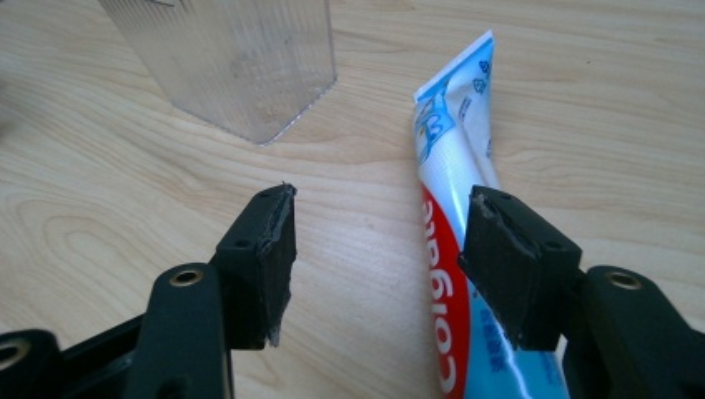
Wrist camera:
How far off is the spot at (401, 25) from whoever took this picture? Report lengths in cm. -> 29 centimetres
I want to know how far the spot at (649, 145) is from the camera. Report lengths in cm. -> 19 centimetres
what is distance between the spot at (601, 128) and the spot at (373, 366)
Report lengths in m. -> 0.18 metres
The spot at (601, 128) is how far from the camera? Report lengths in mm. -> 199 millimetres
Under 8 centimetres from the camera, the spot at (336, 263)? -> Nope
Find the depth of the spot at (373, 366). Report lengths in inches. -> 6 inches
